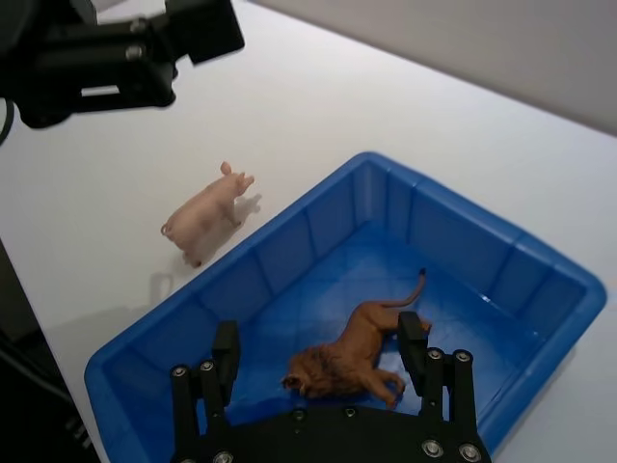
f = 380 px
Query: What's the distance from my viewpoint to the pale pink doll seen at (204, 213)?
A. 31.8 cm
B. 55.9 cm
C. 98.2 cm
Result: A
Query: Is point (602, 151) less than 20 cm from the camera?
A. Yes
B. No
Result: B
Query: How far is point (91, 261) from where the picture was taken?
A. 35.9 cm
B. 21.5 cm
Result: A
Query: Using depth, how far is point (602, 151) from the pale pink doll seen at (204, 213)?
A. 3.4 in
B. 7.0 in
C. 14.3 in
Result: C
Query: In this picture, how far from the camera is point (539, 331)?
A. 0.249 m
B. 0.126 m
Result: A
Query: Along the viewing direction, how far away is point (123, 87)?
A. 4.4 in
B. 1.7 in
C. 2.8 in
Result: A
